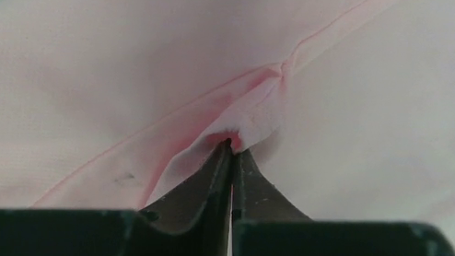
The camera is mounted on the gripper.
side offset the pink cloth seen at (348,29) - Right 0.053 metres
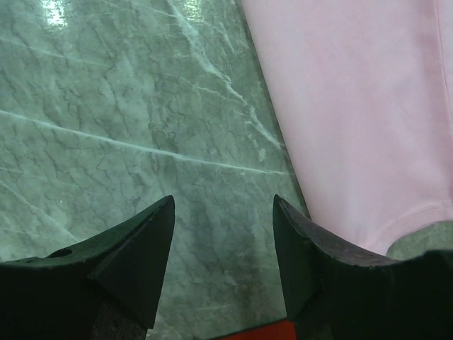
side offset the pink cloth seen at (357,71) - Right 0.089 metres
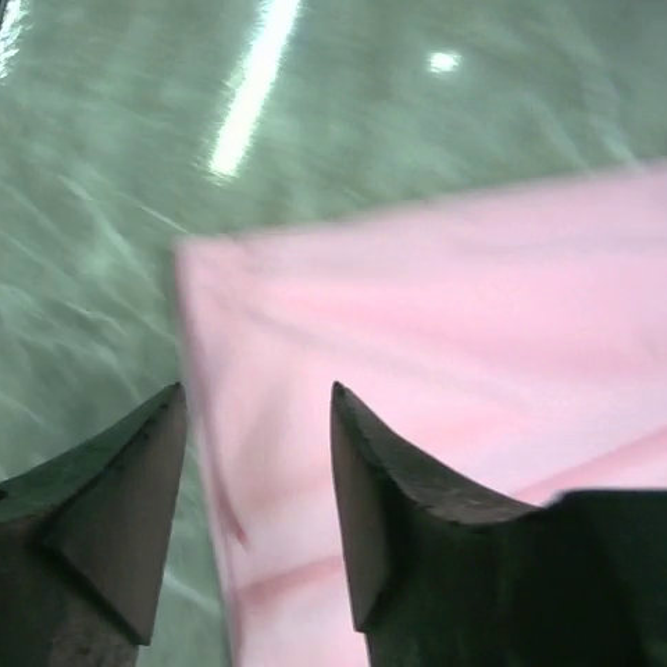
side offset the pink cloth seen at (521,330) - Right 0.122 metres
